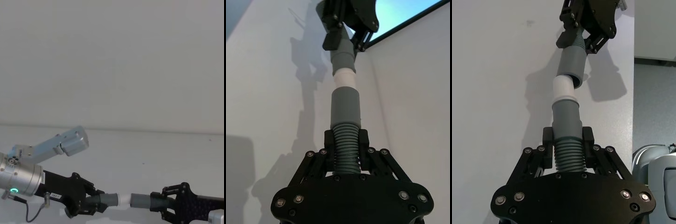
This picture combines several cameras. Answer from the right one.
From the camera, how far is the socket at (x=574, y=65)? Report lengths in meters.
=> The camera is 0.197 meters from the socket at (x=574, y=65).
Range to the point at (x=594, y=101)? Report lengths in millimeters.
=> The point at (x=594, y=101) sits about 281 millimeters away.
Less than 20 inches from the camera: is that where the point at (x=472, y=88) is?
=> Yes.
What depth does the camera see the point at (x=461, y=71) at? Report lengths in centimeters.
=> Estimated at 29.7 centimeters.
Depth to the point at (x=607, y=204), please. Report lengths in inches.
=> About 4.1 inches from the camera.
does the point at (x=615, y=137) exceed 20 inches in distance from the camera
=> No.
